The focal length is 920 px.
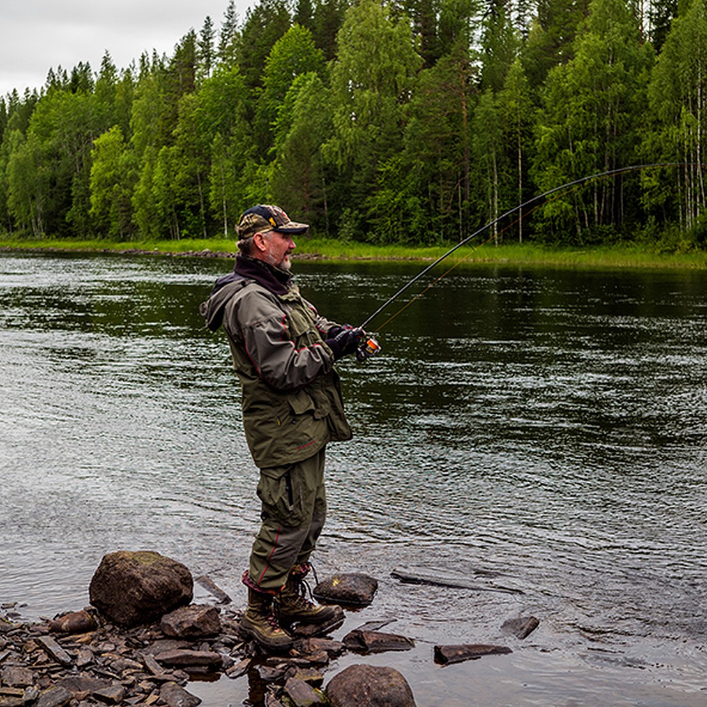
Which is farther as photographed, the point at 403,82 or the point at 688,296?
the point at 403,82

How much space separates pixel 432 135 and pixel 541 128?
921 centimetres

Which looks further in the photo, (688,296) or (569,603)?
(688,296)

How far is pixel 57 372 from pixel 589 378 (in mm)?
7722

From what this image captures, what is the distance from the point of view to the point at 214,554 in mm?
5962

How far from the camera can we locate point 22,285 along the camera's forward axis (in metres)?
34.4

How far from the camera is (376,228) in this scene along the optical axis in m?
61.2

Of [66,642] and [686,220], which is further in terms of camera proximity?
[686,220]

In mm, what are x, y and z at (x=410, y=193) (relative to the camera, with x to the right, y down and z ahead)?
(3680, -10335, 59560)

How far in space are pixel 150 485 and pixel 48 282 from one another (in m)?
30.6

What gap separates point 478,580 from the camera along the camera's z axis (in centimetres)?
548

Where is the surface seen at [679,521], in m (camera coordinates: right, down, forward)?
(2.30, 1.19, 6.50)

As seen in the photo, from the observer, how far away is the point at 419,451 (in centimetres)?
869

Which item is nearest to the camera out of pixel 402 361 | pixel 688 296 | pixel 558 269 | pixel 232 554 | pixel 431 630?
pixel 431 630

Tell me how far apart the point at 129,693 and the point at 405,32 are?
6160cm

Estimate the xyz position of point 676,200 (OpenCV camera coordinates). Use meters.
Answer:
(16.76, -7.92, 47.62)

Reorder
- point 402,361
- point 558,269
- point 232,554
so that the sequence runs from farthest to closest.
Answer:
point 558,269 > point 402,361 > point 232,554

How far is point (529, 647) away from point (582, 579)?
3.16 feet

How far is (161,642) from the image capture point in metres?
4.62

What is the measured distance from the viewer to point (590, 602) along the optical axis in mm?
5119

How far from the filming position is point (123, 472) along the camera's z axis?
7993 mm

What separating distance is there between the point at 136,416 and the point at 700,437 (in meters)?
6.06

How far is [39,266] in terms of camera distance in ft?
170
